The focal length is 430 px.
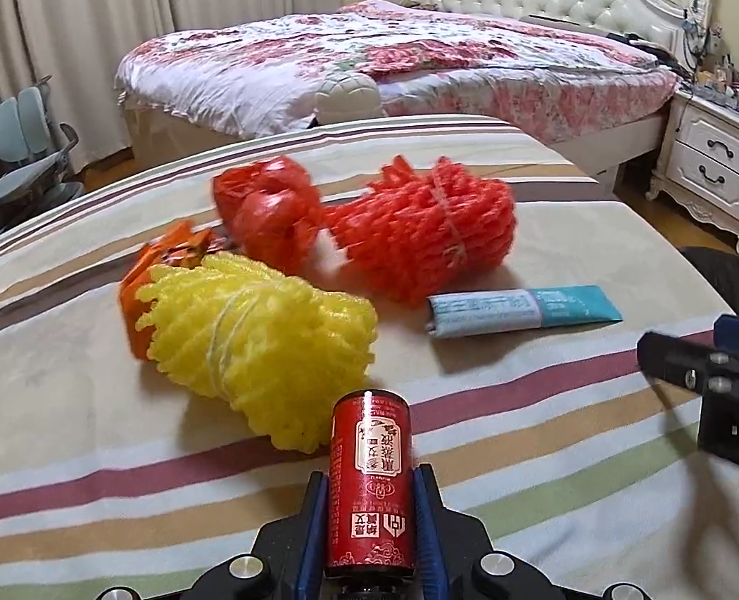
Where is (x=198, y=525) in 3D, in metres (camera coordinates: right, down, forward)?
(-0.053, 0.067, 0.111)

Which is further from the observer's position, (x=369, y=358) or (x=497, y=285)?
(x=497, y=285)

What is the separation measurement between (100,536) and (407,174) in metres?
0.19

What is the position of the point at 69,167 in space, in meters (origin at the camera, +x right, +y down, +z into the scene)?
(-1.829, -0.916, 2.125)

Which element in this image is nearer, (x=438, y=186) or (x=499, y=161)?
(x=438, y=186)

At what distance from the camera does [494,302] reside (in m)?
0.16

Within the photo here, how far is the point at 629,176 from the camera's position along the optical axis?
5.721 feet

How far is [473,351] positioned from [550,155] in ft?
0.81

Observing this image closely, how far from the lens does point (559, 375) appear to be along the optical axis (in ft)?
0.49

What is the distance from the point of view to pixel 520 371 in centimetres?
15.1

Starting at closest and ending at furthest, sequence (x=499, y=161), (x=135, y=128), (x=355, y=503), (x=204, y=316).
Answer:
(x=355, y=503) < (x=204, y=316) < (x=499, y=161) < (x=135, y=128)

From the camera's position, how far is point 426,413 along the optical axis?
0.14 m

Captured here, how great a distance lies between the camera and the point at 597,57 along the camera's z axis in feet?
3.58

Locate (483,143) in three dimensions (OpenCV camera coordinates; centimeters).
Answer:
(9.3, -13.5, 33.8)

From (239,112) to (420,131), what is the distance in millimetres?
390

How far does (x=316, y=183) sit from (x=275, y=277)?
0.17 m

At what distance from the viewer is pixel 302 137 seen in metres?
0.36

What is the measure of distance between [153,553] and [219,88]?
826mm

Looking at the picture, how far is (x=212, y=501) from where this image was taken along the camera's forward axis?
0.12 m

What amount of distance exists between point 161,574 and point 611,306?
207mm

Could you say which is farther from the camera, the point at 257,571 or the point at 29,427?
the point at 29,427

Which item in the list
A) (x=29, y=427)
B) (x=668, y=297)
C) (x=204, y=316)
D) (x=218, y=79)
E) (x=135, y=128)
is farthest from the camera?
(x=135, y=128)

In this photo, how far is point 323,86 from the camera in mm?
529
